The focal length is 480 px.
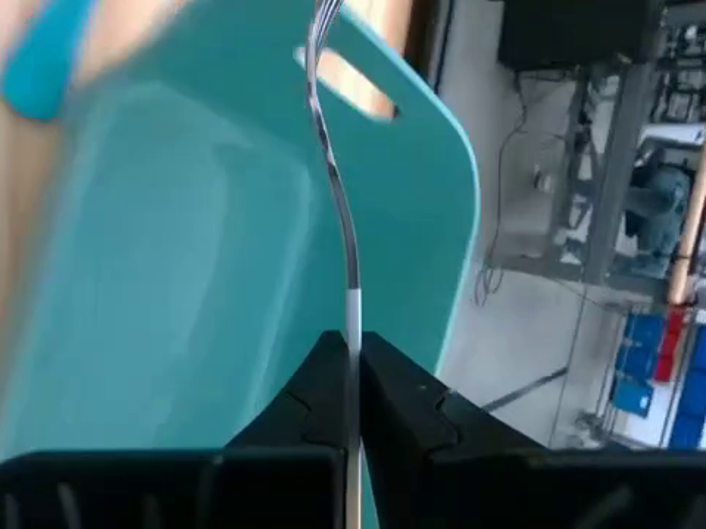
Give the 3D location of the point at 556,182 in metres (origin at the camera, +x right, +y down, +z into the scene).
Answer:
(1.080, -0.435, 2.635)

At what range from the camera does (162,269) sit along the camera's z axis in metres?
0.173

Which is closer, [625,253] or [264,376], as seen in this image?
[264,376]

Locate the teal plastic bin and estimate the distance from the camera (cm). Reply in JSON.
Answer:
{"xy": [212, 265], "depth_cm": 19.0}

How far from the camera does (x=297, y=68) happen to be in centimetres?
14.5

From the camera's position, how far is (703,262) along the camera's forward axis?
2.226 metres

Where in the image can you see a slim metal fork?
(343, 221)

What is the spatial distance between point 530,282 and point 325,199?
2824mm

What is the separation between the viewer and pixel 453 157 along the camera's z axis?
179 millimetres

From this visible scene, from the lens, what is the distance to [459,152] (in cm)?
17.6

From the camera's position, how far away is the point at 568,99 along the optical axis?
2800 millimetres

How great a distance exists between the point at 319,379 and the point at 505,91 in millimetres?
2424

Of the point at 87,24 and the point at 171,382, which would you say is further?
the point at 171,382

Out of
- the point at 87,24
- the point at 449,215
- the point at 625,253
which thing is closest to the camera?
the point at 87,24

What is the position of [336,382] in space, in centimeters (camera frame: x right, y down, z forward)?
(-0.3, 2.0, 7.9)

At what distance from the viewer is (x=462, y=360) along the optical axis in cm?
235.5

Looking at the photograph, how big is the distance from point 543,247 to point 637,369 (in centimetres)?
202.3

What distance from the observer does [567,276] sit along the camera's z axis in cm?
240.9

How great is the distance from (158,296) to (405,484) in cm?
13.1
